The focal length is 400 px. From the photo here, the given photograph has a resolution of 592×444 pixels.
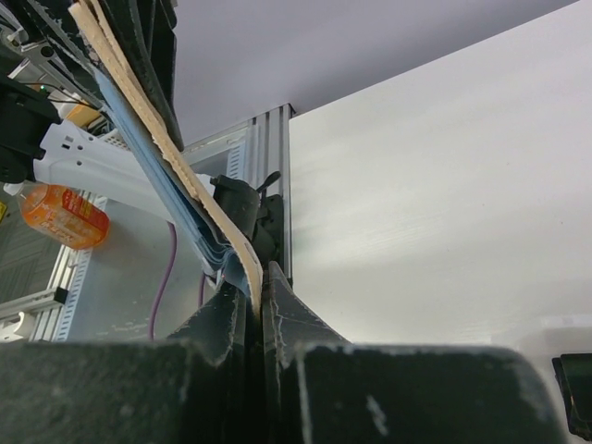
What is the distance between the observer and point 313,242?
1.880 ft

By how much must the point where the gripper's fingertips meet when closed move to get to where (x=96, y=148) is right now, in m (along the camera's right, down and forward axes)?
(-0.202, -0.098, 0.269)

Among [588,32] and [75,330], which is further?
[75,330]

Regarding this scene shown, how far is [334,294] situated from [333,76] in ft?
1.333

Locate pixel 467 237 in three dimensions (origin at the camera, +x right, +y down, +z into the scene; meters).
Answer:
(0.197, 0.018, 0.480)

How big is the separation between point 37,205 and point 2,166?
1.185 ft

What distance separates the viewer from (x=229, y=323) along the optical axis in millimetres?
87

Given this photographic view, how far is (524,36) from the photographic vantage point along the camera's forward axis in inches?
23.14

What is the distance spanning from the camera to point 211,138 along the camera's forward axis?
2.689 feet

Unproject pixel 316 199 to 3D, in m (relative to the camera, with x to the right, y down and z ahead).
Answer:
(0.030, -0.034, 0.610)

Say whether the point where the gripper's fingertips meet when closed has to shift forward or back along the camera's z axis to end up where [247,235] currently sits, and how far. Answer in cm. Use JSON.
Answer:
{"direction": "forward", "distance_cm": 33.2}

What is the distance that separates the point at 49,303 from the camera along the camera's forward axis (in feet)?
2.500

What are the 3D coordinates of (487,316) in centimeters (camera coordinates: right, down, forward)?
(19.6, 9.8, 42.8)

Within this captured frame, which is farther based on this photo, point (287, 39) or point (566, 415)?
point (287, 39)

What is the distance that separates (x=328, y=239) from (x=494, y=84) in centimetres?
30.9

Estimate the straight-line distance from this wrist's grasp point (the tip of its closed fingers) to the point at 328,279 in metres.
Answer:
0.391

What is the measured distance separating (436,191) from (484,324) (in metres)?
0.176

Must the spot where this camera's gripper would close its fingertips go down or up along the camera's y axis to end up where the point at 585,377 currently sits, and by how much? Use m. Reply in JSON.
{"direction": "down", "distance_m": 0.115}

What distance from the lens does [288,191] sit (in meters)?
0.644

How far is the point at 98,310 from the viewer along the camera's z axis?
2.309ft

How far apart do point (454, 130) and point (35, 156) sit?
1.686 feet

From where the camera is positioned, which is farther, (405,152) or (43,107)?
(405,152)

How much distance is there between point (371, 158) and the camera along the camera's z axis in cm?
60.1

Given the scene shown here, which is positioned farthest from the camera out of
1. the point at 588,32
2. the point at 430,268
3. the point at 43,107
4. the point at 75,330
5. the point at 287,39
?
the point at 75,330

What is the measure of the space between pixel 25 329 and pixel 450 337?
791 millimetres

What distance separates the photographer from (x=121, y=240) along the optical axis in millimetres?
779

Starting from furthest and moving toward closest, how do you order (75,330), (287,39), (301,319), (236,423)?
(75,330) > (287,39) > (301,319) > (236,423)
